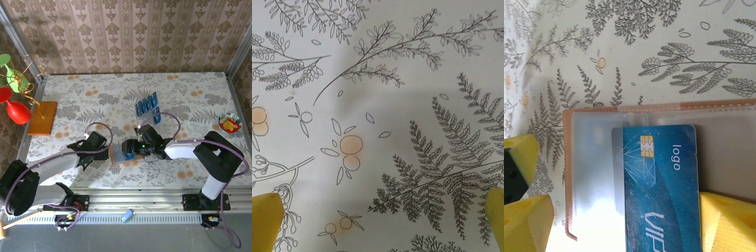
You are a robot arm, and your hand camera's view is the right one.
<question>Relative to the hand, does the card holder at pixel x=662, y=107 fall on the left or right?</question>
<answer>From what I can see, right.</answer>
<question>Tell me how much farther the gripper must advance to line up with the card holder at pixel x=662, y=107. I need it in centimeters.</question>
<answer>Approx. 3.7 cm.</answer>
